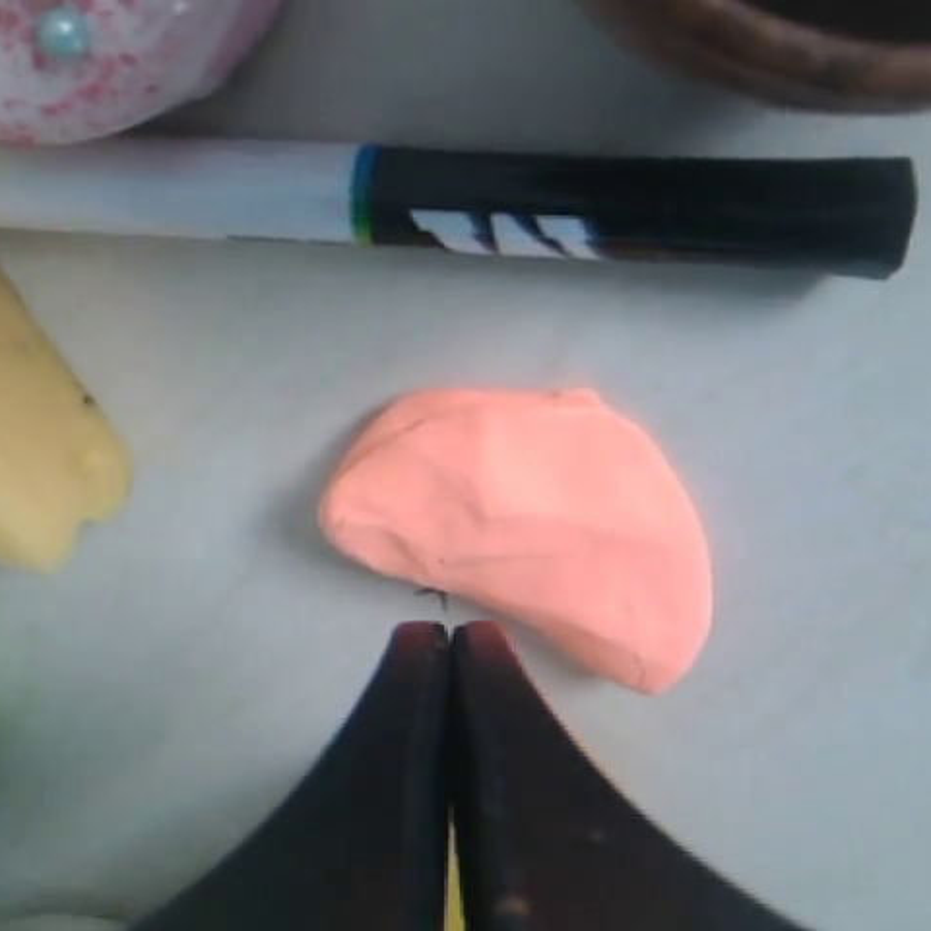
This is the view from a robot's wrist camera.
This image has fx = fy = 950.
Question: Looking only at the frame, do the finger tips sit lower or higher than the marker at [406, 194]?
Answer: lower

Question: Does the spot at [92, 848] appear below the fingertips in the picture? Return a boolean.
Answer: true

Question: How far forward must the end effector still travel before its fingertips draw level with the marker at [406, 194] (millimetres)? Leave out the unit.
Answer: 41

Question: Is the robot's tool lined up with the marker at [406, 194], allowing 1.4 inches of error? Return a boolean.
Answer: false

